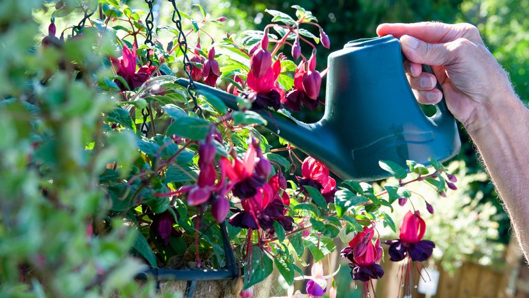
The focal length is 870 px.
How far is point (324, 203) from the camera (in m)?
1.037
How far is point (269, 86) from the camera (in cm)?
97.4
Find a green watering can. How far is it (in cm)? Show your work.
Location: (364, 116)
Edge pixels: (176, 81), (456, 127)
Apparent size = sqrt((456 - 176)**2 + (127 - 81)**2) = 284 px
Physical size ~ 36.0 cm
Depth = focal length * physical size / apparent size = 870 * 36.0 / 284 = 110.3 cm
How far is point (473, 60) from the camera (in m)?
1.291
